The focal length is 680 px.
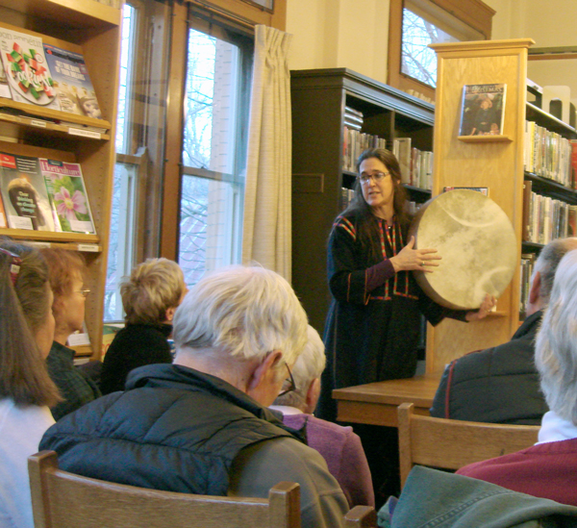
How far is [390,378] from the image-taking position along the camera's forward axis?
2.61 metres

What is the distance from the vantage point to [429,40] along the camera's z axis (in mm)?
5789

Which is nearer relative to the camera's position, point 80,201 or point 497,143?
point 80,201

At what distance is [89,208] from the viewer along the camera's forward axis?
9.00 feet

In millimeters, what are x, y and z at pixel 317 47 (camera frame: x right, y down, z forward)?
(194, -1433, 4504)

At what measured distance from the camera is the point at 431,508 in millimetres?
701

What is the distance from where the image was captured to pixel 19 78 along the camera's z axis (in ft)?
8.11

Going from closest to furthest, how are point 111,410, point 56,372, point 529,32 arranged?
point 111,410
point 56,372
point 529,32

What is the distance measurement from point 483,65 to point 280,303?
104 inches

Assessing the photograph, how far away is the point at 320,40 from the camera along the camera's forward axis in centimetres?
454

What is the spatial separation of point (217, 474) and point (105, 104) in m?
2.20

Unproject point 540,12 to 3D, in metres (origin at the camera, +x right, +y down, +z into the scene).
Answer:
(2.58, -2.56, 6.95)

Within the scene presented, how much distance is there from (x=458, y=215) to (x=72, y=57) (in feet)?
5.62

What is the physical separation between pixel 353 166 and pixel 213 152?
2.88 feet

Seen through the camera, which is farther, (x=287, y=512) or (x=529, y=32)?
(x=529, y=32)

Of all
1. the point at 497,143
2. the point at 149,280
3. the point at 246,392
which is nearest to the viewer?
the point at 246,392

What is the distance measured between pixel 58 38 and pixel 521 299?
277 cm

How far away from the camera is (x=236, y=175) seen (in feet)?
13.3

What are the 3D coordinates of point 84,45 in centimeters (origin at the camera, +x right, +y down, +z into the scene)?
(-85, -90, 281)

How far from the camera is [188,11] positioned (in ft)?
11.9

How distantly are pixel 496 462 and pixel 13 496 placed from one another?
0.84m

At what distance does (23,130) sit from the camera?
107 inches

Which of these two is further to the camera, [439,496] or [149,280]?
[149,280]
